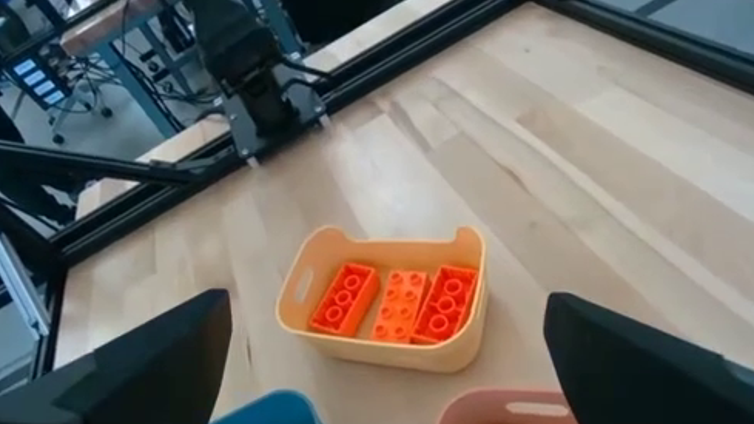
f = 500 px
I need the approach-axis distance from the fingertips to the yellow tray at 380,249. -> roughly 288 millimetres
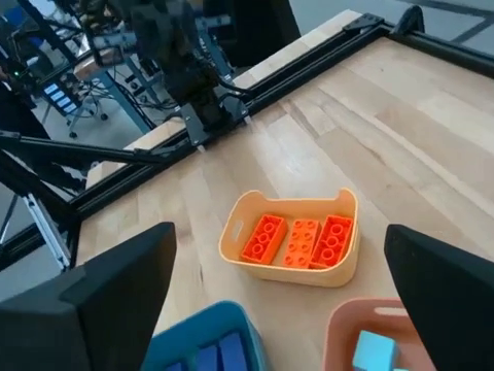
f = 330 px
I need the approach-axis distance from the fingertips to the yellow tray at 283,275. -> roughly 199 millimetres
